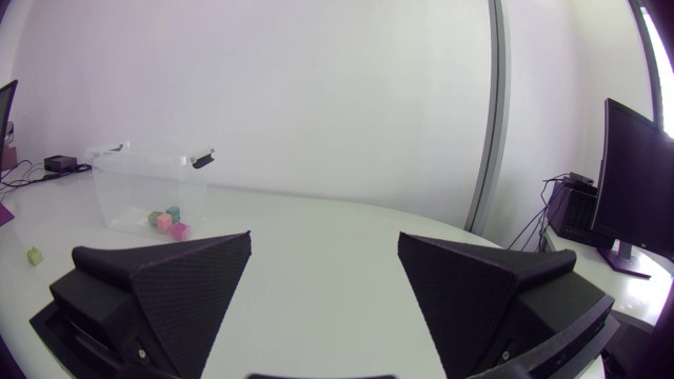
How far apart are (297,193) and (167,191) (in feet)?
1.618

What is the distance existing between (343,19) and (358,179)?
1.858 feet

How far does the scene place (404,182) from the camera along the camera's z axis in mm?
842

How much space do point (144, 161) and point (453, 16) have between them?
1.093 m

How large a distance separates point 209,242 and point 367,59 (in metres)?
0.800

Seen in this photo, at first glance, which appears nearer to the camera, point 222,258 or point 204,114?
point 222,258

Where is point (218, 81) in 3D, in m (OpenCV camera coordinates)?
(-0.370, -0.326, 0.709)

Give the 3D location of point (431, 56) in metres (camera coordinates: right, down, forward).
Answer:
(0.380, -0.444, 0.738)

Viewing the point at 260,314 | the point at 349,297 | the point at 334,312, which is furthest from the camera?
the point at 349,297

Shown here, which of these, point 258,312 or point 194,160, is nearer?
point 258,312

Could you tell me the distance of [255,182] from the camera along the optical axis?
800 mm

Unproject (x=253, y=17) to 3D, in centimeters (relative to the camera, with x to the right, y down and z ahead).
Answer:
(-25.6, -55.2, 66.3)

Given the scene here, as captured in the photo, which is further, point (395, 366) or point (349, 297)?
point (349, 297)

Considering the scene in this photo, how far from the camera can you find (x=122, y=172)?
1.079ft

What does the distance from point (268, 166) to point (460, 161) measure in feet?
2.387

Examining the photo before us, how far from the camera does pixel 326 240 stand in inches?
20.45

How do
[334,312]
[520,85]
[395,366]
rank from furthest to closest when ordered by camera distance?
[520,85], [334,312], [395,366]

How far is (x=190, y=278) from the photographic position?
0.056m

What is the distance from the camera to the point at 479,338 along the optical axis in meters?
0.044

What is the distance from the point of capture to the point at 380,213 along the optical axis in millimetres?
738

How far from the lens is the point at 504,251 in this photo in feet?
0.181

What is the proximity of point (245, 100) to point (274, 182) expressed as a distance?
0.970 feet

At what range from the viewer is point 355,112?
0.771 m
